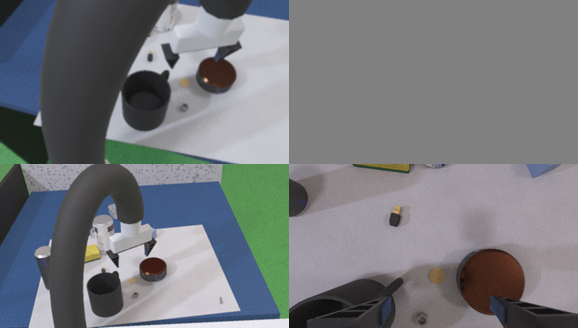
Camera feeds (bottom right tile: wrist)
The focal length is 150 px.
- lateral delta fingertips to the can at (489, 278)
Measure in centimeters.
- Lining my fingers up with the can at (489, 278) takes a sideways move of 6.5 cm right.
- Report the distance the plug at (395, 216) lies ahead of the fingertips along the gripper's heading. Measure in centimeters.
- Projected onto the approach axis, the distance from the fingertips to the plug at (395, 216) comes to 8.4 cm.
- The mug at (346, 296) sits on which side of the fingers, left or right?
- To bring the tool in line with the mug at (346, 296), nudge it left.
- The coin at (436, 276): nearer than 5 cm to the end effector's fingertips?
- No
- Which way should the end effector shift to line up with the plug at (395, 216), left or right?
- To reach the plug at (395, 216), the hand has to go left.
